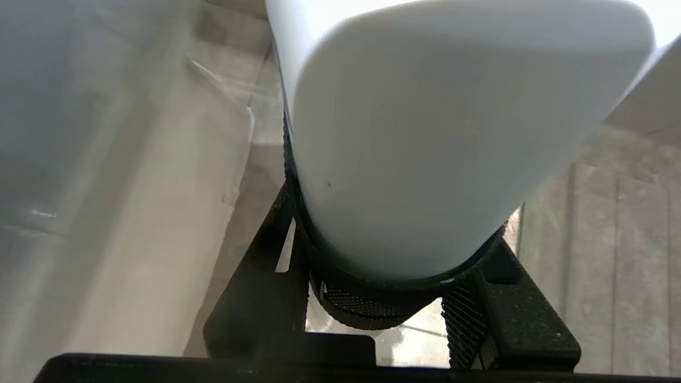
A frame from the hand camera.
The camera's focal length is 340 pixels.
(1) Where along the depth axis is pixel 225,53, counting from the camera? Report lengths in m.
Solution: approx. 0.512 m
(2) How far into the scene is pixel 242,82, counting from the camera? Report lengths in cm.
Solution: approx. 50.7 cm
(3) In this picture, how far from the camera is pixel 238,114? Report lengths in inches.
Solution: approx. 19.3 in
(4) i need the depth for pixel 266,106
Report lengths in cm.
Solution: approx. 51.0 cm
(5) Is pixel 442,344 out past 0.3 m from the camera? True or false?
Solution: true
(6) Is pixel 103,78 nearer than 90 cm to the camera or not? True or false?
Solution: true
